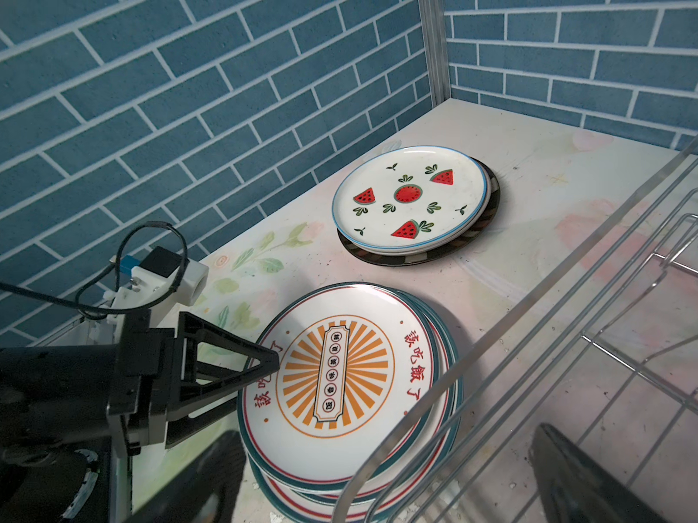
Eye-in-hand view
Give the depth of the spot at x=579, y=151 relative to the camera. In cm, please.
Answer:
Approx. 39.0 cm
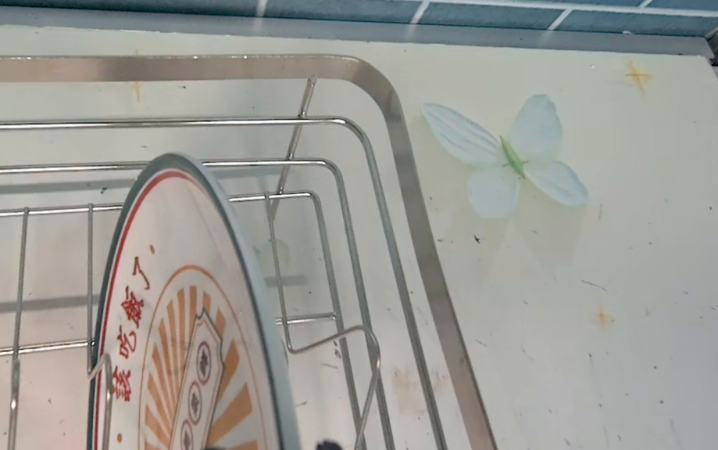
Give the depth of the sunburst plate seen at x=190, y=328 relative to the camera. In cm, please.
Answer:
Approx. 14.9 cm
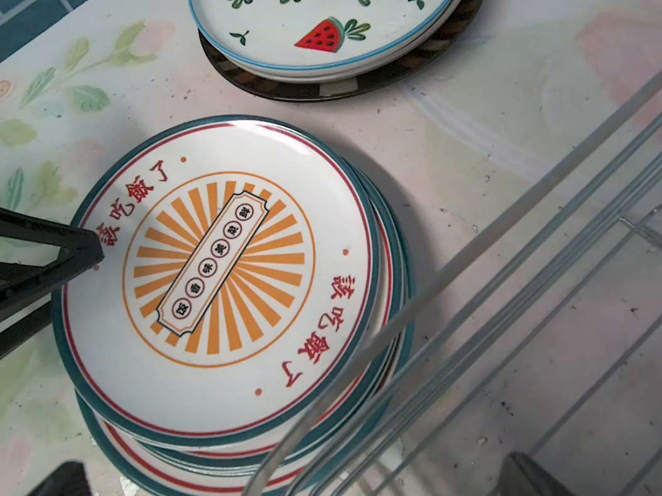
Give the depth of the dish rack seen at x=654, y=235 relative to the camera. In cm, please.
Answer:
Approx. 25.3 cm
